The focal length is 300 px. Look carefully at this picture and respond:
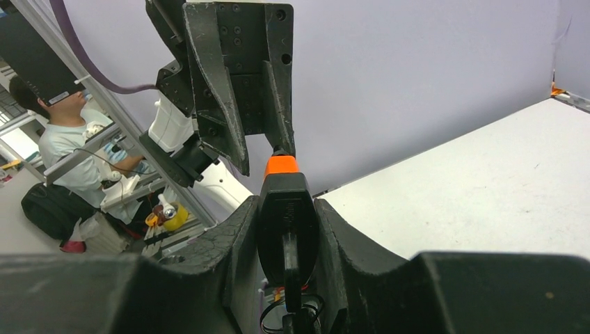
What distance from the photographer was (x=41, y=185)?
230.6 cm

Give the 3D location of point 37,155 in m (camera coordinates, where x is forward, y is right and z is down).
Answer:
(2.428, -2.082, -0.089)

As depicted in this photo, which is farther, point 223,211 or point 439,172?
point 223,211

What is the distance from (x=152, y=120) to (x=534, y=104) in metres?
0.984

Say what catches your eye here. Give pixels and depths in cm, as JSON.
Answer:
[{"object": "white table", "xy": [487, 181], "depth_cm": 67.2}, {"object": "upright black padlock", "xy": [284, 204], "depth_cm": 11.6}]

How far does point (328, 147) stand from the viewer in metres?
0.839

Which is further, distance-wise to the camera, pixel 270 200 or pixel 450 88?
pixel 450 88

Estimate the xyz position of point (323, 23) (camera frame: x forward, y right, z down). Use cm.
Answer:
(66.1, 6.8, -31.5)

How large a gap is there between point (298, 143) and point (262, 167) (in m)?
0.119

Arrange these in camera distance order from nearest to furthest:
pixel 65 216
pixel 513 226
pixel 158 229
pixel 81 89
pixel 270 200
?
1. pixel 270 200
2. pixel 513 226
3. pixel 81 89
4. pixel 158 229
5. pixel 65 216

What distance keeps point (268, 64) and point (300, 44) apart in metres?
0.506

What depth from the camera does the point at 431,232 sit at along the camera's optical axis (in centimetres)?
63.0

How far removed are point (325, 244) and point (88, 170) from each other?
153.9 cm

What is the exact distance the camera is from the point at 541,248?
52.0cm

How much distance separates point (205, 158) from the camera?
56.7cm

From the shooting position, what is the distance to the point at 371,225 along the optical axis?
71.0 cm

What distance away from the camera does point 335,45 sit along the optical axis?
69.0 cm

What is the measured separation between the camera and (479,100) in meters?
0.818
